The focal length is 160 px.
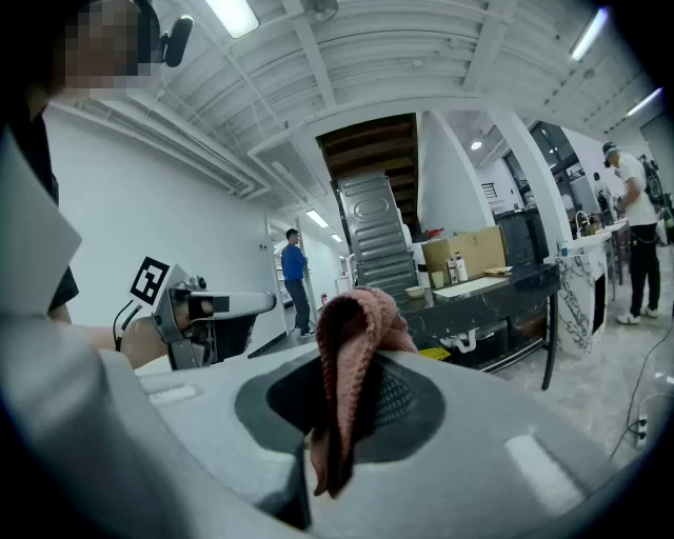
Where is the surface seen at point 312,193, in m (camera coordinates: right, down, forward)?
(-0.547, -1.404, 2.890)

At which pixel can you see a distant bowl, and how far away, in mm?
[418,293], 844 mm

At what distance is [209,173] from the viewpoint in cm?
142.7

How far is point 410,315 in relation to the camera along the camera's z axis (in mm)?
624

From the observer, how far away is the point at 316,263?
174.91 inches

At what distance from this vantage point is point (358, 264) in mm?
1429

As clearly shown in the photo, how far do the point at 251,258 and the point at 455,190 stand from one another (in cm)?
281.0

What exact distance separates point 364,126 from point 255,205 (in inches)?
81.34

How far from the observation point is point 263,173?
1975 millimetres

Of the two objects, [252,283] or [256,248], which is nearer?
[252,283]

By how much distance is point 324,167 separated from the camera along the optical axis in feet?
7.19

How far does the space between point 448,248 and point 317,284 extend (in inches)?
137.79

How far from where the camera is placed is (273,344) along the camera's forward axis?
6.955 ft

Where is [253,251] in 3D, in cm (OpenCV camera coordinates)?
(-130.6, -22.3, 220.5)

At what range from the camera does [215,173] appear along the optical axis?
152.5 cm

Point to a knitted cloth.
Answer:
(354, 337)

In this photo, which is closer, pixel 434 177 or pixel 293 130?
pixel 293 130

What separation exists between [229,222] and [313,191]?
1.65m

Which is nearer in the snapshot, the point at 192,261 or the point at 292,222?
the point at 192,261
